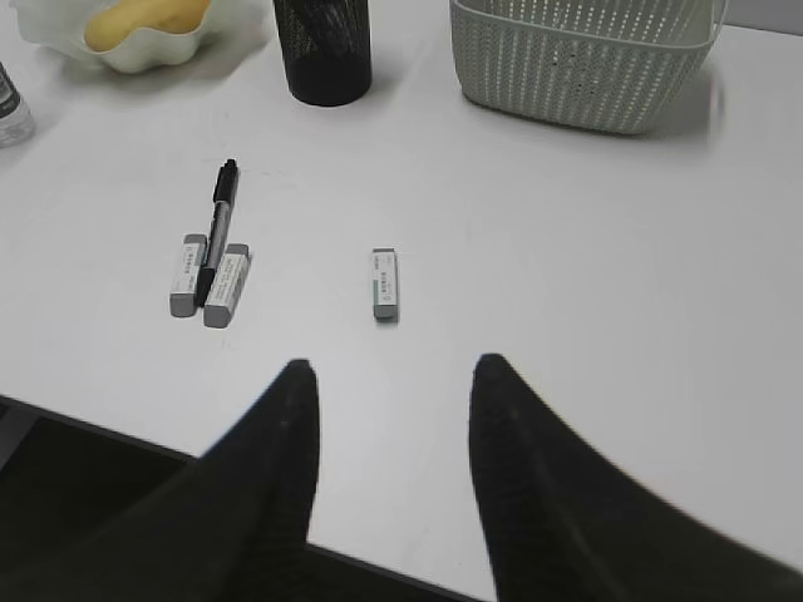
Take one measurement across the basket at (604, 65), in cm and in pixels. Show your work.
Real size: about 17.4 cm
Edge pixels: (456, 67), (699, 67)
Size in the image = 699 - 456 = 243 px
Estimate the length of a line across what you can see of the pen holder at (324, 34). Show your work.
Real size: about 6.9 cm
Edge pixels: (282, 53), (369, 53)
Size in the image = 369 - 282 = 87 px
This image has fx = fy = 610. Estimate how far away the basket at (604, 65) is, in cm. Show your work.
Depth = focal length * real size / size in the image = 610 * 17.4 / 243 = 43.7 cm
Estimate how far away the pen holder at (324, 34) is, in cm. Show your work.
Depth = focal length * real size / size in the image = 610 * 6.9 / 87 = 48.4 cm
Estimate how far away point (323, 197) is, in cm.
45.1
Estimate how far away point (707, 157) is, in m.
0.473
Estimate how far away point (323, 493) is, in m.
0.318
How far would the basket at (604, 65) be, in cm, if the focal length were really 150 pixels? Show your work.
Depth = focal length * real size / size in the image = 150 * 17.4 / 243 = 10.7 cm
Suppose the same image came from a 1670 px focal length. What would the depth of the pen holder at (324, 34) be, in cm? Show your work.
Depth = focal length * real size / size in the image = 1670 * 6.9 / 87 = 132.4 cm
